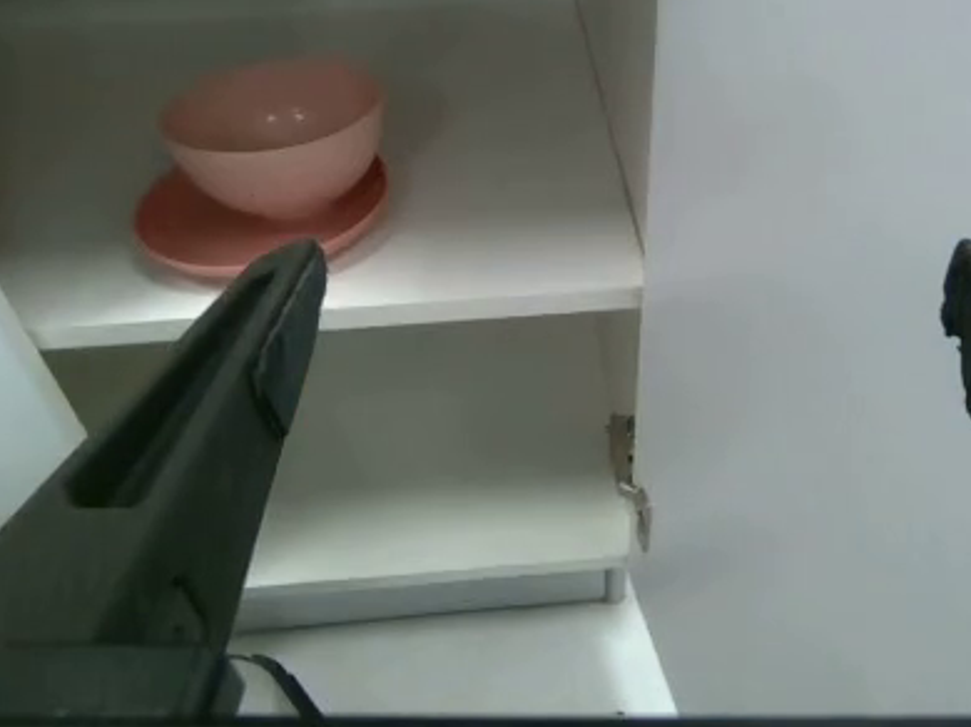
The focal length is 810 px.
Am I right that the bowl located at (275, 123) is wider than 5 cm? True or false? True.
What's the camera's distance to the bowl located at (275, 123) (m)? 0.565 m.
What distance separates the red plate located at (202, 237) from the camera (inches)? 19.8 in.
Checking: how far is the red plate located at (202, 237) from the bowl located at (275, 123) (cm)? 10.7 cm.
